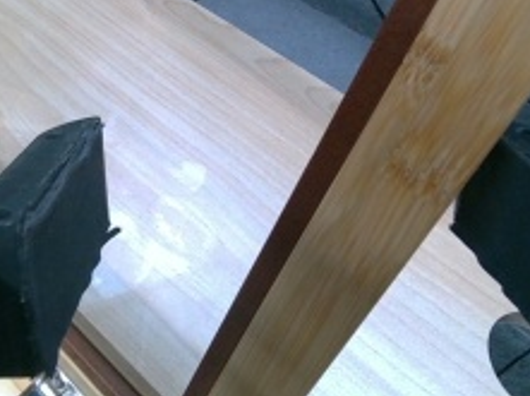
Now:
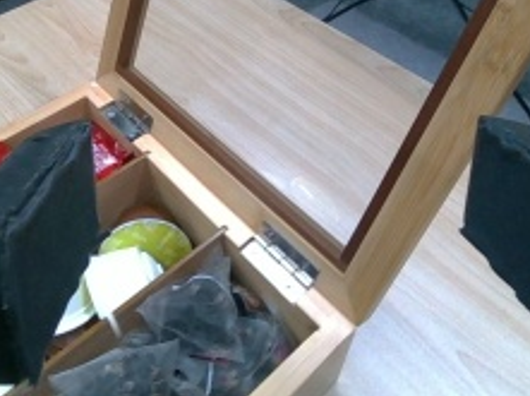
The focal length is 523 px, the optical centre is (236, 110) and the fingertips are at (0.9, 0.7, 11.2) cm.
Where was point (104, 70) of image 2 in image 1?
out of view
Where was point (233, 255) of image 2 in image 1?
out of view
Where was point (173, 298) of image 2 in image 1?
out of view
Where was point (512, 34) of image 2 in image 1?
[448, 115]
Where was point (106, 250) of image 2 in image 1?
out of view
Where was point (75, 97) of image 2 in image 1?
out of view
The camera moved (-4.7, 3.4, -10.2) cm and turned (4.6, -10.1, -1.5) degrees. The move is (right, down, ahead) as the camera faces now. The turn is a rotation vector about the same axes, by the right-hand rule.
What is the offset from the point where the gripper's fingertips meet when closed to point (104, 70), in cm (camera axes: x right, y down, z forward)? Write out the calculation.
Same point in image 1: out of view, so can't triangulate
Estimated depth ≈ 34.5 cm
Right of the camera = (x - centre x) × depth / focal length = (104 - 236) × 34.5 / 523 = -8.7 cm
Down from the camera = (y - centre y) × depth / focal length = (70 - 110) × 34.5 / 523 = -2.6 cm
Offset = (right, down, depth) - fingertips = (-8.7, -2.6, 34.5) - (0.9, 0.7, 11.2) = (-9.6, -3.3, 23.3) cm
Between the fingers? no
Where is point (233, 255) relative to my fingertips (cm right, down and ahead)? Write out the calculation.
Same point in image 1: out of view, so can't triangulate
Estimated depth ≈ 26.8 cm
Right of the camera = (x - centre x) × depth / focal length = (233 - 236) × 26.8 / 523 = -0.2 cm
Down from the camera = (y - centre y) × depth / focal length = (255 - 110) × 26.8 / 523 = 7.4 cm
Offset = (right, down, depth) - fingertips = (-0.2, 7.4, 26.8) - (0.9, 0.7, 11.2) = (-1.1, 6.7, 15.6) cm
Between the fingers? no
